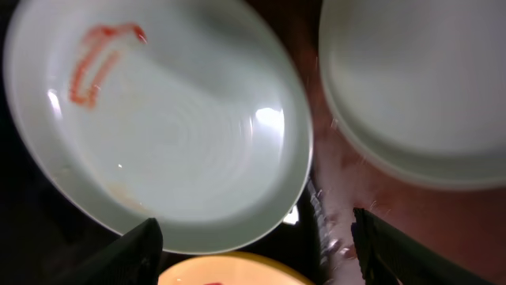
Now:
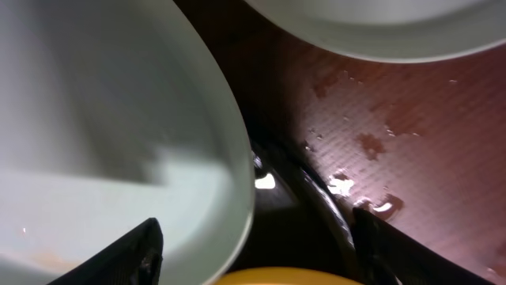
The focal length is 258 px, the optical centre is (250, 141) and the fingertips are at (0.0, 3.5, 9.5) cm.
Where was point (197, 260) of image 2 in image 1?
[227, 234]
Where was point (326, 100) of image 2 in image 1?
[345, 171]
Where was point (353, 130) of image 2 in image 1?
[352, 194]
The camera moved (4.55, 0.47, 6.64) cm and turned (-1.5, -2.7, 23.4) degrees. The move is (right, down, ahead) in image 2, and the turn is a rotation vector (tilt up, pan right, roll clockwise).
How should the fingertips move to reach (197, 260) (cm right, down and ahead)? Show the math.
In image 1: (227, 234)
Lens distortion: small
Without the rotation = (227, 234) rotated by (1.5, 2.7, -23.4) degrees = (276, 226)
Disparity in x = 276 - 197 = 79 px
Pixels from centre = 276 - 250 = 26 px
Depth = (focal length * move right - pixels from centre * move ahead) / disparity = (258 * 4.55 - 26 * 6.64) / 79 = (1173.9 - 172.64) / 79 = 1001.26 / 79 = 12.7 cm
Right of the camera = (x - centre x) * depth / focal length = (197 - 250) * 12.7 / 258 = -2.6 cm
Down from the camera = (y - centre y) * depth / focal length = (260 - 141) * 12.7 / 258 = 5.9 cm
Offset = (right, down, depth) - fingertips = (-2.6, 5.9, 12.7) - (0.0, 3.5, 9.5) = (-2.6, 2.4, 3.2) cm
Between the fingers? no
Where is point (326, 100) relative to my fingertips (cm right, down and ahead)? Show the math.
In image 1: (345, 171)
Lens distortion: small
Without the rotation = (345, 171) rotated by (1.5, 2.7, -23.4) degrees = (362, 121)
Disparity in x = 362 - 326 = 36 px
Pixels from centre = 362 - 250 = 112 px
Depth = (focal length * move right - pixels from centre * move ahead) / disparity = (258 * 4.55 - 112 * 6.64) / 36 = (1173.9 - 743.68) / 36 = 430.22 / 36 = 12.0 cm
Right of the camera = (x - centre x) * depth / focal length = (326 - 250) * 12.0 / 258 = 3.5 cm
Down from the camera = (y - centre y) * depth / focal length = (100 - 141) * 12.0 / 258 = -1.9 cm
Offset = (right, down, depth) - fingertips = (3.5, -1.9, 12.0) - (0.0, 3.5, 9.5) = (3.5, -5.4, 2.5) cm
Between the fingers? no
